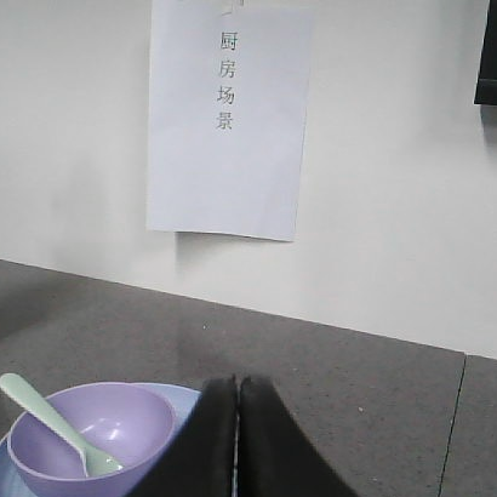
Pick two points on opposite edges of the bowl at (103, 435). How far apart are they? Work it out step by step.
Real size ≈ 14.3 cm
Edges: (28, 485), (162, 396)
Apparent size = √((162 - 28)² + (485 - 396)²) = 161 px
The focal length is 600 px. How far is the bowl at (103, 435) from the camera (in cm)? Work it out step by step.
Depth = focal length × real size / apparent size = 600 × 14.3 / 161 = 53.3 cm
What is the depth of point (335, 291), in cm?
83.8
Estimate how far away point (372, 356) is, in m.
0.768
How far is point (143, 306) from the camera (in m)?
0.893
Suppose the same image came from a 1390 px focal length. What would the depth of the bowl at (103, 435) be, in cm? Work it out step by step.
Depth = focal length × real size / apparent size = 1390 × 14.3 / 161 = 123.5 cm
